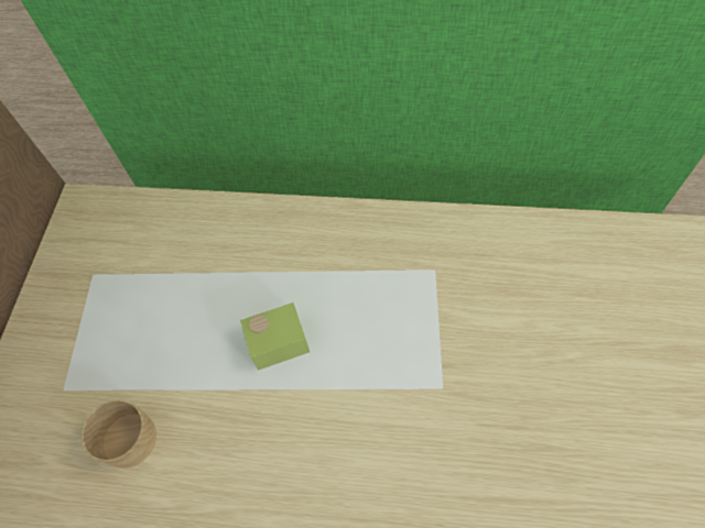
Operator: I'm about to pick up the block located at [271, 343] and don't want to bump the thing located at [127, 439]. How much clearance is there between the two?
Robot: 7.2 in.
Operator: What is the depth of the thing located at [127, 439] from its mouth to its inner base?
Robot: 2.6 in.
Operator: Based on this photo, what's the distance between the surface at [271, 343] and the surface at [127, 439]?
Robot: 11.0 in.
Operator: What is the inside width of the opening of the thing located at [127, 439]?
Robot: 3.4 in.
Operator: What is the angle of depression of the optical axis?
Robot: 61 degrees.
